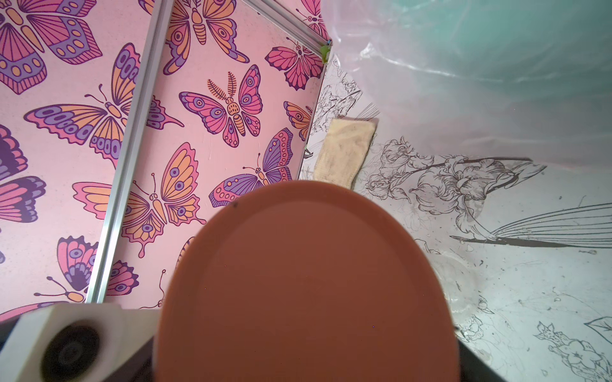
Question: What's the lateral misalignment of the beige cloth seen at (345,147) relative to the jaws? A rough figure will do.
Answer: 92 mm right

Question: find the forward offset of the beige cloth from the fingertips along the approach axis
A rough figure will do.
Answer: About 387 mm

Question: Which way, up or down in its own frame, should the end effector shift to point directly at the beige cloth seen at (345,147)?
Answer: Down

